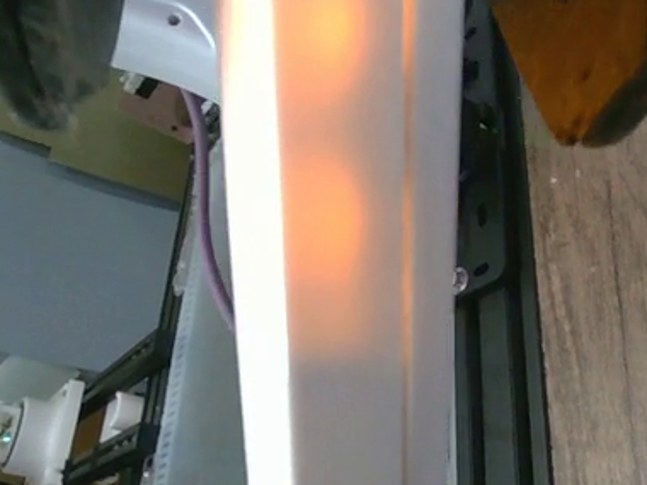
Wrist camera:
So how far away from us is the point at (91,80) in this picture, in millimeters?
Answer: Approx. 64 mm.
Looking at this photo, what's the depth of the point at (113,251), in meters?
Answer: Approx. 2.738 m.
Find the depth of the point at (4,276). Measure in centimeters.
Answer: Approx. 253.2 cm.
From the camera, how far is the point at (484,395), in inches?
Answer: Approx. 13.2 in.
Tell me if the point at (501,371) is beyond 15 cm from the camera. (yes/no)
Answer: Yes.
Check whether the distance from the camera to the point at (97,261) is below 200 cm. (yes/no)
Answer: No.
